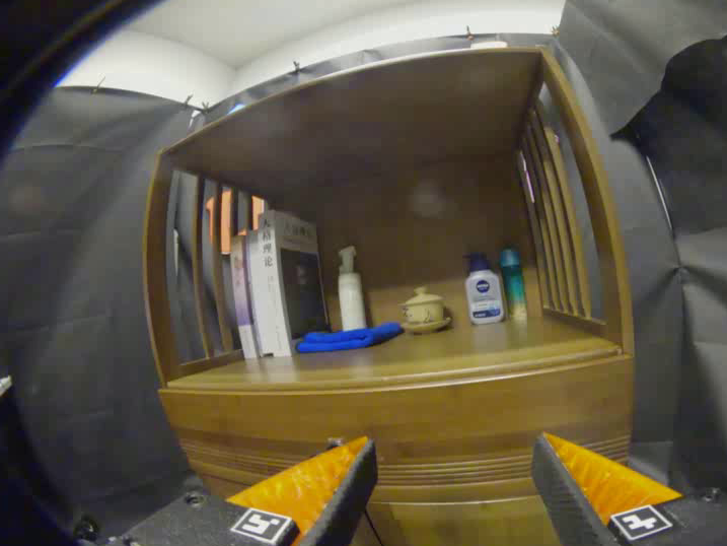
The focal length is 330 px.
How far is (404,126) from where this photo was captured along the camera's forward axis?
461mm

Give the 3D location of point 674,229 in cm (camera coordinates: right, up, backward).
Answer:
(81.2, 17.9, -57.6)

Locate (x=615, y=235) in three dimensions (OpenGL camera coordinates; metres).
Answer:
(0.196, 0.042, -0.203)

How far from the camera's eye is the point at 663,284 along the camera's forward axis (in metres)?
0.59

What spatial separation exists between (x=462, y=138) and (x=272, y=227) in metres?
0.36

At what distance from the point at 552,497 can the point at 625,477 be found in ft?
0.10

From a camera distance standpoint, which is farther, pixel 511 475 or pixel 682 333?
pixel 682 333

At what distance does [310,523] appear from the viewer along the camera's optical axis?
0.07m

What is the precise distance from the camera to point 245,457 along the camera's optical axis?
11.84 inches

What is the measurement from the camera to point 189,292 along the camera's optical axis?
3.486 feet

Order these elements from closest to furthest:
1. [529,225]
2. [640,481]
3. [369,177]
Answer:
[640,481], [529,225], [369,177]

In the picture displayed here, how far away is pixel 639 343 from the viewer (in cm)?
62.2

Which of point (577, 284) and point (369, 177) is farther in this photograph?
point (369, 177)

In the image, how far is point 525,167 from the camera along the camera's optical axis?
515mm

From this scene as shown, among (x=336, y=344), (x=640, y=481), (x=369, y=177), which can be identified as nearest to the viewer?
(x=640, y=481)

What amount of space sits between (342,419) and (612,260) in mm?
283

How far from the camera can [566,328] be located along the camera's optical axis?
34.2cm

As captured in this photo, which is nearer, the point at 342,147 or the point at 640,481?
the point at 640,481

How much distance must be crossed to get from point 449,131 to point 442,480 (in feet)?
1.80

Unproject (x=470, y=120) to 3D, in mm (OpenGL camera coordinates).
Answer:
(144, 279, -438)

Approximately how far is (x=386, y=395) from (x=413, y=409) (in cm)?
2.6

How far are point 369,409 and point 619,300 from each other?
0.775ft

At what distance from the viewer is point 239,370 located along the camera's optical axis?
419mm
